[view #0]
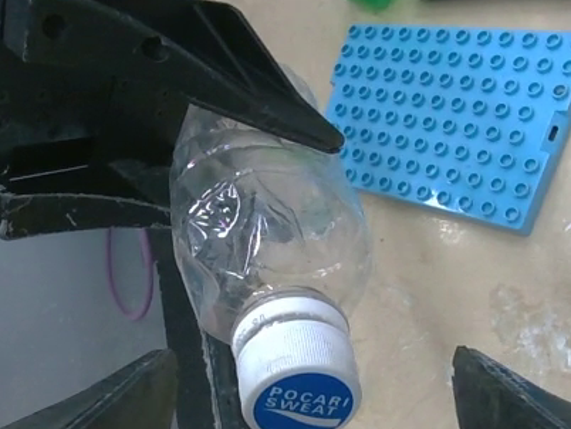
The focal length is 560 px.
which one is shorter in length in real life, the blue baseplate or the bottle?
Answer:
bottle
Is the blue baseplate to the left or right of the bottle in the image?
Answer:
right
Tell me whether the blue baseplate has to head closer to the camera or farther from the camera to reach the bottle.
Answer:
closer
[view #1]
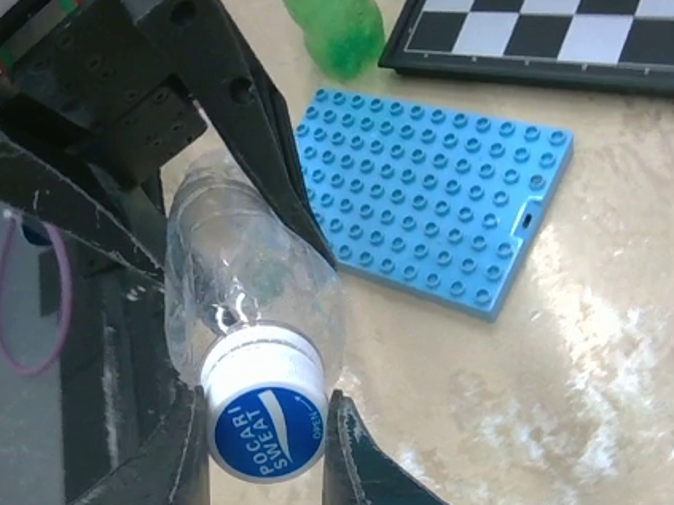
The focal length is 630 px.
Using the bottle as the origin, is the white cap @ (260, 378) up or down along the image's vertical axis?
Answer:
down
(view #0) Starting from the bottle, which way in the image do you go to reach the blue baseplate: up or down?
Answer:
up
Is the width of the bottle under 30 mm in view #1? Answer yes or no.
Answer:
no
